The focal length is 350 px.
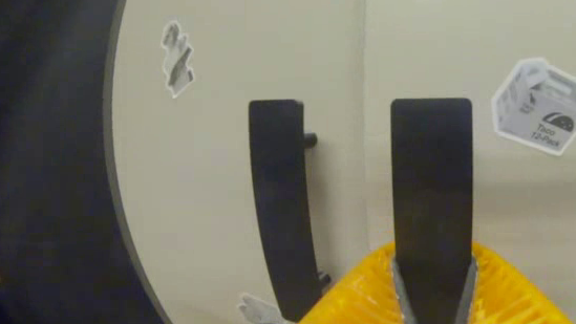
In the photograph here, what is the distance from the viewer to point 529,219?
5.09 inches

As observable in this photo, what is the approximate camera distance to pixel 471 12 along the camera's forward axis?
12.6cm

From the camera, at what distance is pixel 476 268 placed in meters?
0.107

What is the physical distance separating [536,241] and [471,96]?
9.0 centimetres

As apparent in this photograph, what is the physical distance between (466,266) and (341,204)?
0.269 ft

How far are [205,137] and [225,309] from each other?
16.0cm

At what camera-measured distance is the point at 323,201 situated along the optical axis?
18.8cm

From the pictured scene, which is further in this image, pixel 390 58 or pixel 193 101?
pixel 193 101

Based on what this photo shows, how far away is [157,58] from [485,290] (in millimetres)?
269

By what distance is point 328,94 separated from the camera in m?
0.175

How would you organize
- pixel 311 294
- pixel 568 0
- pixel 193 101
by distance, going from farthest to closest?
pixel 193 101
pixel 311 294
pixel 568 0

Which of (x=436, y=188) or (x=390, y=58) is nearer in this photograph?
(x=436, y=188)

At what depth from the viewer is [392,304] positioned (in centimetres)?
9.7

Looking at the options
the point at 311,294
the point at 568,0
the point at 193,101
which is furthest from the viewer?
the point at 193,101

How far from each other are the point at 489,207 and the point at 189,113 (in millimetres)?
199

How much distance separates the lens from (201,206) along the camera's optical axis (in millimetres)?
239

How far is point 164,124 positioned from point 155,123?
0.48 inches

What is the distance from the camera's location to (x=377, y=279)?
0.115m

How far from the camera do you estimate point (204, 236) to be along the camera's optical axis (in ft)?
0.808

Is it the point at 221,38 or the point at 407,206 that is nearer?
the point at 407,206

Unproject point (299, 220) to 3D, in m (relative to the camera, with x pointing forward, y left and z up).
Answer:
(0.160, -0.004, -0.031)

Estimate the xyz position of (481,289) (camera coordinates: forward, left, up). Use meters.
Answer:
(0.092, -0.058, -0.052)

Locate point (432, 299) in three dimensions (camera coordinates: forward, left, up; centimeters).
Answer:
(12.4, -5.4, -6.9)
